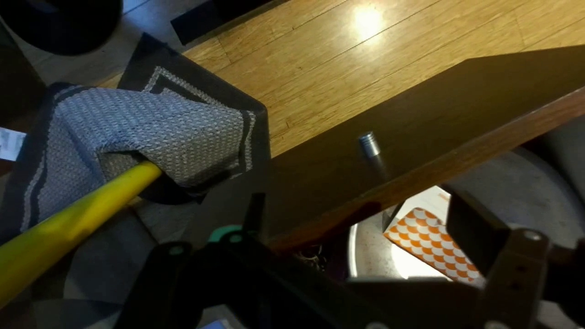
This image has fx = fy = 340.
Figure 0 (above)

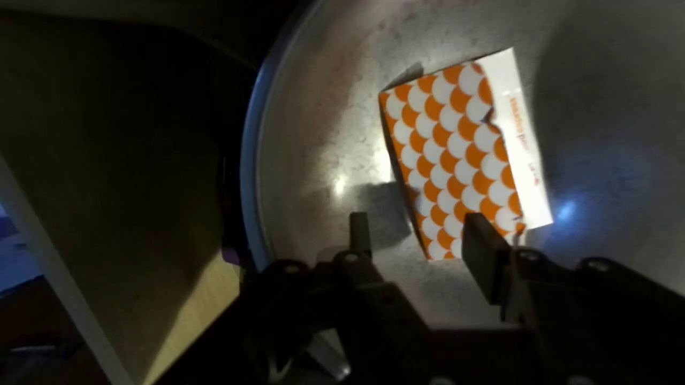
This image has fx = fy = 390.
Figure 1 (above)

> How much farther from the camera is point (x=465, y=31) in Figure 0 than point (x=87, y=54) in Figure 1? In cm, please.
96.8 cm.
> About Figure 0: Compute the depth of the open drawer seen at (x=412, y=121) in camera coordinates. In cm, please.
26.8 cm.
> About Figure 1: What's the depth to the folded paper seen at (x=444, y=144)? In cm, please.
19.0 cm.
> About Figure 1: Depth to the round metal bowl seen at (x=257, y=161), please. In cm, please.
14.9 cm.
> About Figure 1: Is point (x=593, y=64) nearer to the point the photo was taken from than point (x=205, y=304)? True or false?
True.
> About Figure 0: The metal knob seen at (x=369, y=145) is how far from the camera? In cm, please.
24.0 cm.
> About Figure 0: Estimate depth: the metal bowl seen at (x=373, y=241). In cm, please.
31.7 cm.
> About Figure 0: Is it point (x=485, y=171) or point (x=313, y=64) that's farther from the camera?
Point (x=313, y=64).
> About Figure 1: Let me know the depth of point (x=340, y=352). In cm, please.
15.6 cm.
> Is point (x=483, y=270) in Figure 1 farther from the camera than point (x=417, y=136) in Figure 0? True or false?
False.
